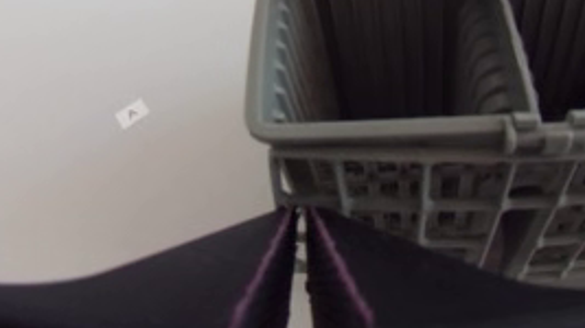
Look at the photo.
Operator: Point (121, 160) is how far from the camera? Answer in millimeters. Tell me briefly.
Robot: Point (121, 160) appears at a camera distance of 256 millimetres.
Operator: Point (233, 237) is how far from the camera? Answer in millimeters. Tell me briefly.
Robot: Point (233, 237) appears at a camera distance of 83 millimetres.
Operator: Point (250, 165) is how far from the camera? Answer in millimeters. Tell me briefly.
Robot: Point (250, 165) appears at a camera distance of 237 millimetres.
